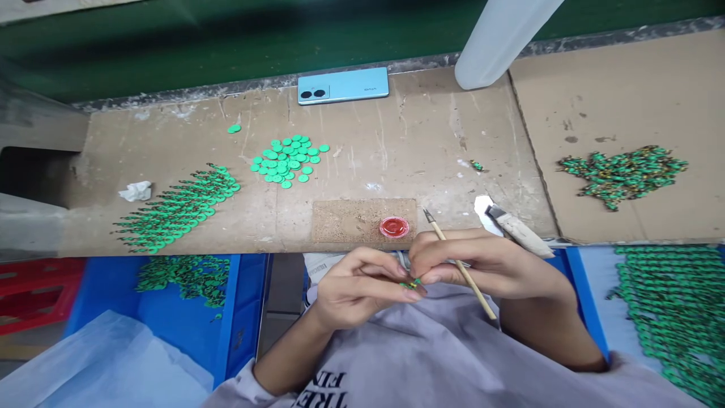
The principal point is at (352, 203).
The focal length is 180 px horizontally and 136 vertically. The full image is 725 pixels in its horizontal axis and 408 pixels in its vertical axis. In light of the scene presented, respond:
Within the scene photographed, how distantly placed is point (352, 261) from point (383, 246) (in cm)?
10.8

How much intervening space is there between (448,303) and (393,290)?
0.831ft

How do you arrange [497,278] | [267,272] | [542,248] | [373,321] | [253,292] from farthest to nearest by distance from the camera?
[267,272] > [253,292] > [373,321] > [542,248] > [497,278]

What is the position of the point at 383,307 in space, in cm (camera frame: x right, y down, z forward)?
(2.8, 12.3, 16.1)

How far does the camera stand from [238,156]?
32.6 centimetres

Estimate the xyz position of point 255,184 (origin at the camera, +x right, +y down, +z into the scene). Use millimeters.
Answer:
(-169, -44, 313)

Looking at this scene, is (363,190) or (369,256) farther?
(363,190)

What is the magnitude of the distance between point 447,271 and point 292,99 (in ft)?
1.382

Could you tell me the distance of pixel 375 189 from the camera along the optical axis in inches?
11.33

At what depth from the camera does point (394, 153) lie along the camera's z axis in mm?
294

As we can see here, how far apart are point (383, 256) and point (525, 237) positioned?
0.219m

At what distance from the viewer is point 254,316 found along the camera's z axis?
1.555 feet

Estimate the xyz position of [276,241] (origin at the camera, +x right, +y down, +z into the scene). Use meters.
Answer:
(-0.124, 0.082, 0.293)

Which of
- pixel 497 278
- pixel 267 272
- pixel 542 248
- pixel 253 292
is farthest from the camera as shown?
pixel 267 272

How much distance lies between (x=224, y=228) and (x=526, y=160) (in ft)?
1.644

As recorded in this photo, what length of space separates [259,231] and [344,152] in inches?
8.89

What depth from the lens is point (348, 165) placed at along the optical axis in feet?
0.983

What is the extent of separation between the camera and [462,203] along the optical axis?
0.268 m

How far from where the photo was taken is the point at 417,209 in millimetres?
274

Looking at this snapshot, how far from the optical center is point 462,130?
0.936 feet

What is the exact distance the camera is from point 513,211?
0.258 metres

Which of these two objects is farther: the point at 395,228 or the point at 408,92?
the point at 408,92

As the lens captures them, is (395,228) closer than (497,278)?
No
